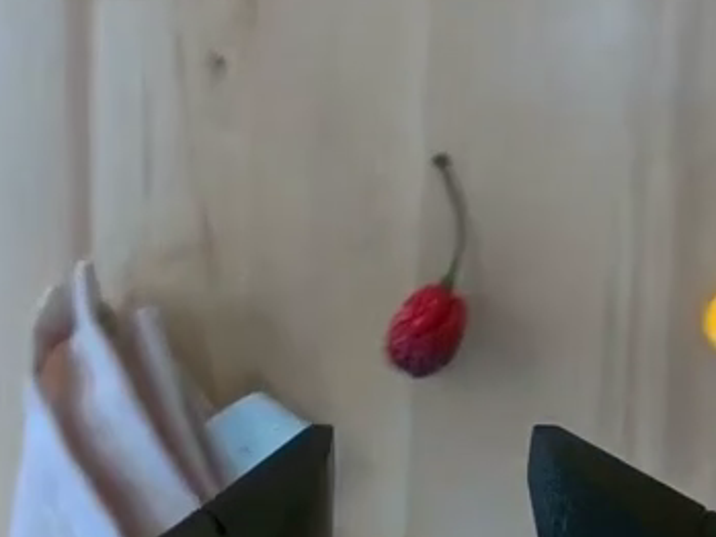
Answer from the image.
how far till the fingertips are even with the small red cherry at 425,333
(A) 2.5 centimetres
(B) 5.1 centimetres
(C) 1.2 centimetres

B

